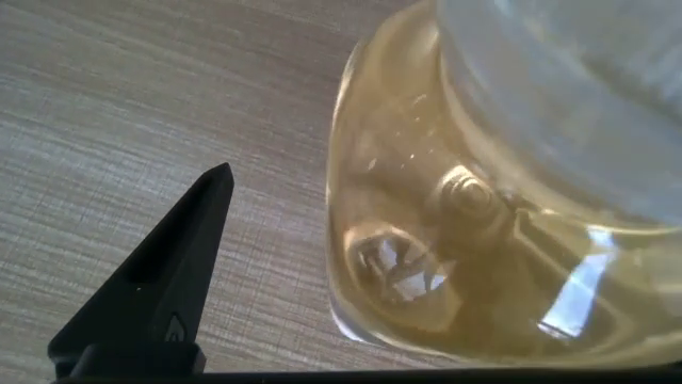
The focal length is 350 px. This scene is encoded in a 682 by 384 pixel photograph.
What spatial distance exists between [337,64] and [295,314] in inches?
5.32

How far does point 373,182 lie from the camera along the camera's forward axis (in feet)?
0.599

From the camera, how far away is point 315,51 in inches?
7.78

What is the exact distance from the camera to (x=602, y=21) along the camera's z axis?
222 mm

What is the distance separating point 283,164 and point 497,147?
0.395ft

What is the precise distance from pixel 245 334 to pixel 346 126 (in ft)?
0.377

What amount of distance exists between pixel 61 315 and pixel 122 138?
3.39 inches

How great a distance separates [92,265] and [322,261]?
0.347 ft

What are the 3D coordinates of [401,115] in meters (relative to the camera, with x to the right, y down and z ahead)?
(0.035, -0.040, 0.192)

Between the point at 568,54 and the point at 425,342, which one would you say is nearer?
the point at 425,342

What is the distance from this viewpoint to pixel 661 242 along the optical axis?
178mm

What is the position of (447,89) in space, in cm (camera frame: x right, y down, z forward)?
(6.4, -5.7, 20.2)

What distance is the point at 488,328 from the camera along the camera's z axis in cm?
16.2

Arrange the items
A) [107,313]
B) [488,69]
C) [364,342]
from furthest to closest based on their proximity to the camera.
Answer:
[488,69] → [364,342] → [107,313]

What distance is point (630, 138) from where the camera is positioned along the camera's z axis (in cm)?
20.3

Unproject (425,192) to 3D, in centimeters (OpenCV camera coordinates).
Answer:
(4.6, 0.3, 18.0)

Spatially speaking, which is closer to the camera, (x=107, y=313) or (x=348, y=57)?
(x=107, y=313)

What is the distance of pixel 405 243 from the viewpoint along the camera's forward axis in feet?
0.561

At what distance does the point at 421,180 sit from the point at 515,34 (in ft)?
0.395

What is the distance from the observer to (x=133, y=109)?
18.0cm

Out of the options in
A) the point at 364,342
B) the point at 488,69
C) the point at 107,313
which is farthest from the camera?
the point at 488,69

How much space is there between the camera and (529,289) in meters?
0.168
